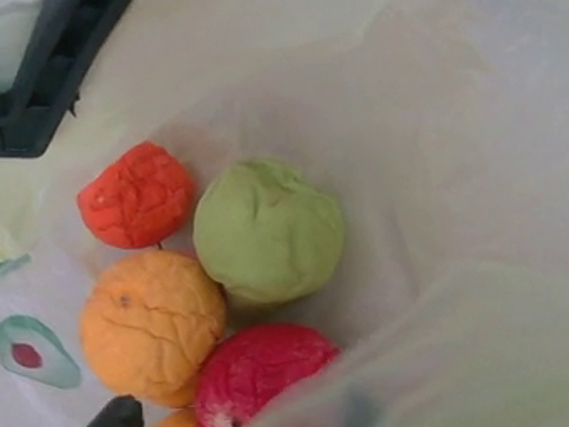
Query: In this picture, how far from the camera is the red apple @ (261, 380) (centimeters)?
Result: 25.8 centimeters
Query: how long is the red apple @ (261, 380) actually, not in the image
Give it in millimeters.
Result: 61 millimeters
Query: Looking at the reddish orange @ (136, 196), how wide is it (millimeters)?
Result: 59 millimeters
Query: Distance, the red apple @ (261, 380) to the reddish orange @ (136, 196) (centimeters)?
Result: 12.4 centimeters
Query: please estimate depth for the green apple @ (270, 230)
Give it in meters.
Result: 0.267 meters
